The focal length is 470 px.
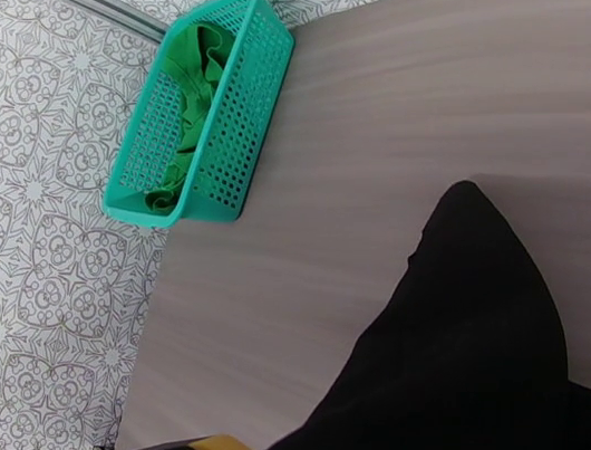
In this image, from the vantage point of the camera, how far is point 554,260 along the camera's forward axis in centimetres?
31.0

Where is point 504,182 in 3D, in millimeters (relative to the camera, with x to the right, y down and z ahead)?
(175, -38, 360)

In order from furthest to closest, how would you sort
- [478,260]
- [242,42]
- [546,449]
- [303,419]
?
[242,42] > [303,419] > [478,260] > [546,449]

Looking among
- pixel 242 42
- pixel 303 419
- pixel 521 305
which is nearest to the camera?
pixel 521 305

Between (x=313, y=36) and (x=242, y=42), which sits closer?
(x=242, y=42)

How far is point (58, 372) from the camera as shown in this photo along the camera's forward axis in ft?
2.171

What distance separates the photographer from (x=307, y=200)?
52.1 centimetres

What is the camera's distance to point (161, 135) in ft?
2.394

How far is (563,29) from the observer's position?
347mm

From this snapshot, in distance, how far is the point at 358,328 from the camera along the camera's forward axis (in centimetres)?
41.8

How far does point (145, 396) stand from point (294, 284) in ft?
1.041

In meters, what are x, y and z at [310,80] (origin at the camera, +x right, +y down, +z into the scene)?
(0.022, -0.185, 0.584)

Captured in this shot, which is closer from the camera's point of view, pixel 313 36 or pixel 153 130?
pixel 313 36

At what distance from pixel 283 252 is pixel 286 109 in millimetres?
198

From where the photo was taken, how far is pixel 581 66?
328mm

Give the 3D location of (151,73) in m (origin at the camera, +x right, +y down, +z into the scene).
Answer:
(-0.227, -0.251, 0.709)

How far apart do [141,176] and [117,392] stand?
0.370 m

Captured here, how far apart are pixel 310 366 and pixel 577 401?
26.2 centimetres

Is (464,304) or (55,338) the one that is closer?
(464,304)

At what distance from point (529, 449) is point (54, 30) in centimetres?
81.6

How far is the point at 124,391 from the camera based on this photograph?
2.426ft

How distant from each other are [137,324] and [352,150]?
48.9cm

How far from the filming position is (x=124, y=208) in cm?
64.4
